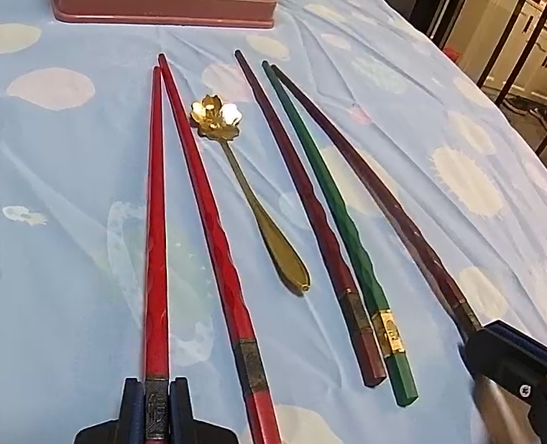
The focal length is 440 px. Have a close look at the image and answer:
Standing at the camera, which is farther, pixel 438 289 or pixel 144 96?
pixel 144 96

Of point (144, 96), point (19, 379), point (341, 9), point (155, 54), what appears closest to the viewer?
point (19, 379)

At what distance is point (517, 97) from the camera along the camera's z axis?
302.4cm

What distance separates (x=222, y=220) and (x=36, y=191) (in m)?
0.081

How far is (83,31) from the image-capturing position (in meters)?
0.272

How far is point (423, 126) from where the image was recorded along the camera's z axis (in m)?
0.326

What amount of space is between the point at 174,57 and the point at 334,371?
218 mm

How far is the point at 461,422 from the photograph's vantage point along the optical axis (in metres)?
0.164

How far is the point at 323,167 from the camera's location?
0.775 feet

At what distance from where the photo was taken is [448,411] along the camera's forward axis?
0.165 metres

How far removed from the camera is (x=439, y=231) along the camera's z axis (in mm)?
244

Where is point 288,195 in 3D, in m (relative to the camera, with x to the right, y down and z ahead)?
(0.008, -0.013, 0.216)

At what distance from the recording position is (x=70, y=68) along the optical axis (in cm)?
23.5

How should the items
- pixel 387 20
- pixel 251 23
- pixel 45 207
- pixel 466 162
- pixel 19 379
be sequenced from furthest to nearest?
pixel 387 20 > pixel 251 23 > pixel 466 162 > pixel 45 207 > pixel 19 379

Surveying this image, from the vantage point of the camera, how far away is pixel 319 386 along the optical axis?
0.501 ft

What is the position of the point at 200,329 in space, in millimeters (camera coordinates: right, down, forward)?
(-25, 38, 151)

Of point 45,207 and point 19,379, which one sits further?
point 45,207

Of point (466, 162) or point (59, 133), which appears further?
point (466, 162)

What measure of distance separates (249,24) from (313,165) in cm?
18.3

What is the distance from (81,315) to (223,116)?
131mm

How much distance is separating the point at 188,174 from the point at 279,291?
0.229 feet

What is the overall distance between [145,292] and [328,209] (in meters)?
0.104

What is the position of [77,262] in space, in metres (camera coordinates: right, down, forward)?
(-0.072, 0.014, 0.152)
